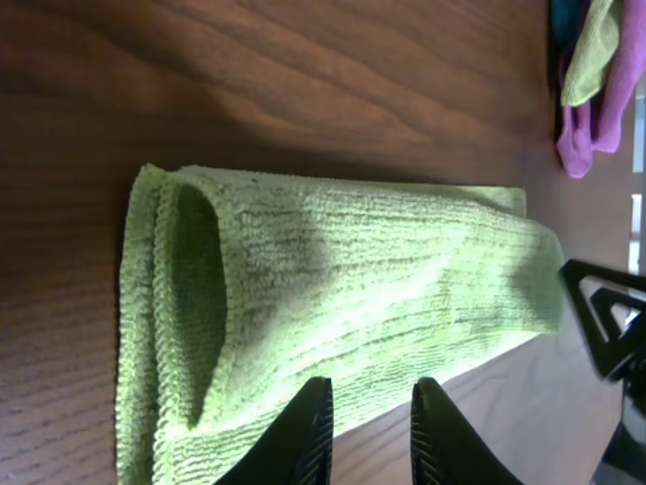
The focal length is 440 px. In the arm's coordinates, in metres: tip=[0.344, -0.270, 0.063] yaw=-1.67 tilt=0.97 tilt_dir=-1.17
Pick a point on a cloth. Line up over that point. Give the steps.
Cloth: pixel (599, 35)
Going straight down, the gripper lands at: (251, 361)
Gap right in the picture ≈ 0.325 m
Gap up in the picture ≈ 0.192 m
Picture right, in the arm's axes = (cos(yaw), sin(yaw)) = (cos(-1.67), sin(-1.67)) = (-0.099, -0.995)
Picture up, in the arm's axes = (-sin(yaw), cos(yaw)) = (0.995, -0.099)
Move = gap right * picture right + gap up * picture up = 0.325 * (-0.099, -0.995) + 0.192 * (0.995, -0.099) = (0.159, -0.342) m
Target = tip + move = (0.344, -0.270) + (0.159, -0.342) = (0.503, -0.612) m
Length of the move = sqrt(0.159^2 + (-0.342)^2) = 0.377 m
Already lined up (within 0.02 m)? 0.377 >= 0.02, so no
